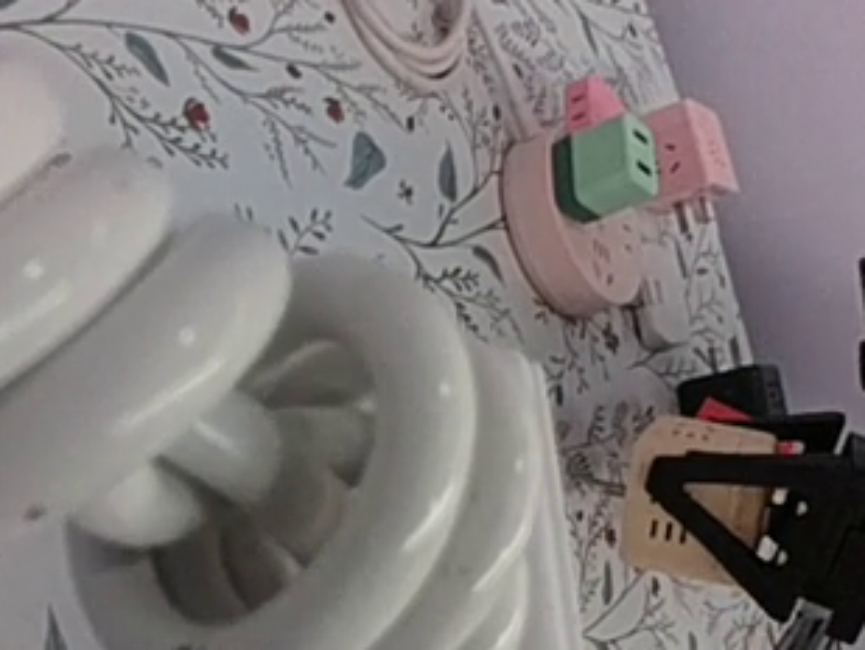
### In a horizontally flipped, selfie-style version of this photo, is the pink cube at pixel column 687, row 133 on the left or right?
left

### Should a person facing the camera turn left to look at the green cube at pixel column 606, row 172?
yes

